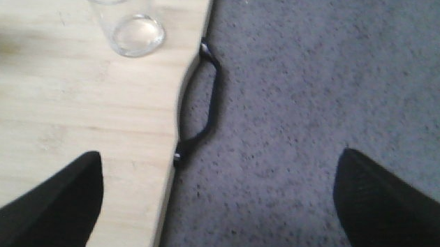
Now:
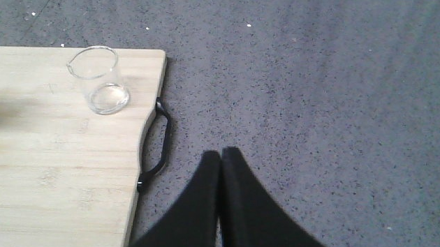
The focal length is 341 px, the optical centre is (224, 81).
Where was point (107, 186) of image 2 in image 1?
[131, 159]
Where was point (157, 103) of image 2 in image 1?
[202, 45]
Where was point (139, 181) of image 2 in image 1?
[176, 152]
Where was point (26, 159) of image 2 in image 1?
[24, 111]
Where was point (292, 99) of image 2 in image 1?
[395, 48]
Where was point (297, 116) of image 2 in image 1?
[404, 73]
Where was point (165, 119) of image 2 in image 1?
[213, 68]
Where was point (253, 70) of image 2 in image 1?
[335, 6]
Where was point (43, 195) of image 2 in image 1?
[43, 165]
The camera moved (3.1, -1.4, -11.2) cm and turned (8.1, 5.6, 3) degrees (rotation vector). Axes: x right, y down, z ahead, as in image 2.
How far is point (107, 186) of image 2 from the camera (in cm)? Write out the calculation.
In image 1: (131, 159)
Lens distortion: small
Corrected for the turn = (131, 159) rotated by (-8.1, -5.6, -3) degrees = (95, 222)
Shift in y = 222 - 186 = 36 px
Pixels from centre = 222 - 81 = 141 px
Depth = (focal length * move down - pixels from centre * move ahead) / shift = (341 * (-1.4) - 141 * (-11.2)) / 36 = (-477.4 - (-1579.2)) / 36 = 1101.8 / 36 = 30.6 cm
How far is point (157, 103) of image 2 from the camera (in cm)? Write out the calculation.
In image 1: (202, 45)
Lens distortion: small
Corrected for the turn = (202, 45) rotated by (-8.1, -5.6, -3) degrees = (168, 95)
Shift in x = 168 - 157 = 11 px
Pixels from centre = 168 - 224 = -56 px
Depth = (focal length * move right - pixels from centre * move ahead) / shift = (341 * 3.1 - (-56) * (-11.2)) / 11 = (1057.1 - 627.2) / 11 = 429.9 / 11 = 39.1 cm
